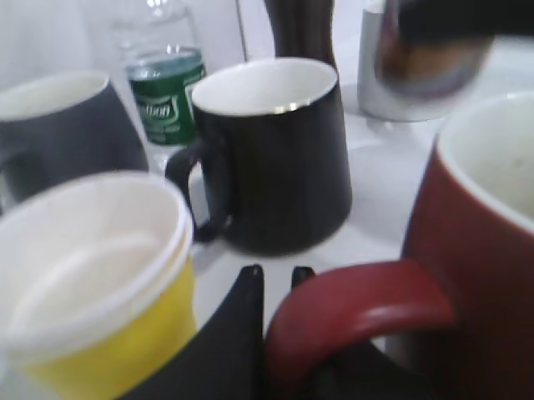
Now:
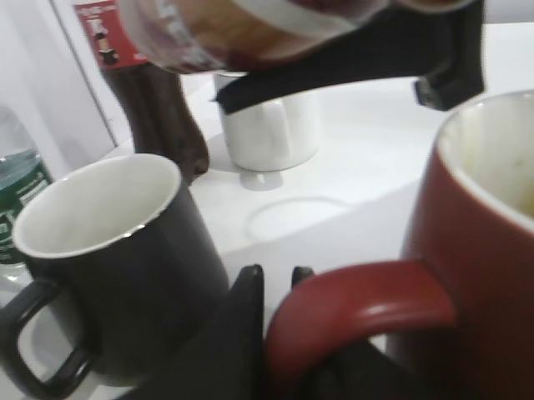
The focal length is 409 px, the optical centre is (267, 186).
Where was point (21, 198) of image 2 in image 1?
[185, 88]
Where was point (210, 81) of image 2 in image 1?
[344, 39]
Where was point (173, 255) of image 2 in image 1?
[320, 145]
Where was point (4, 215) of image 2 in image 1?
[170, 99]
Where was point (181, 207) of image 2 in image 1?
[335, 104]
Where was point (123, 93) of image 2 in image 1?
[280, 18]
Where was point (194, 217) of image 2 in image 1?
[341, 121]
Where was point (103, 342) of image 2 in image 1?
[243, 207]
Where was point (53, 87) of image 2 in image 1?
[212, 12]
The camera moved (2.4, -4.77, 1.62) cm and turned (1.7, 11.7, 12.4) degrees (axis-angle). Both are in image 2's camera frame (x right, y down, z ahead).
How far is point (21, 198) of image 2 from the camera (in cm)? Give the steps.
Same point in image 1: (185, 88)
Lens distortion: small
With the camera's turn undone = (185, 88) rotated by (-1.7, -11.7, -12.4) degrees = (75, 125)
Shift in y = 125 − 198 = -73 px
Pixels from centre = 125 − 186 = -61 px
Depth = (focal length × move down − pixels from centre × move ahead) / shift = (409 × (-4.77) − (-61) × 1.62) / (-73) = (-1950.93 − (-98.82)) / (-73) = -1852.11 / (-73) = 25.4 cm
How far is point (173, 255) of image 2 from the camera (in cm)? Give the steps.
Same point in image 1: (320, 145)
Lens distortion: small
With the camera's turn undone = (320, 145) rotated by (-1.7, -11.7, -12.4) degrees = (228, 156)
Shift in y = 156 − 255 = -99 px
Pixels from centre = 156 − 186 = -30 px
Depth = (focal length × move down − pixels from centre × move ahead) / shift = (409 × (-4.77) − (-30) × 1.62) / (-99) = (-1950.93 − (-48.6)) / (-99) = -1902.33 / (-99) = 19.2 cm
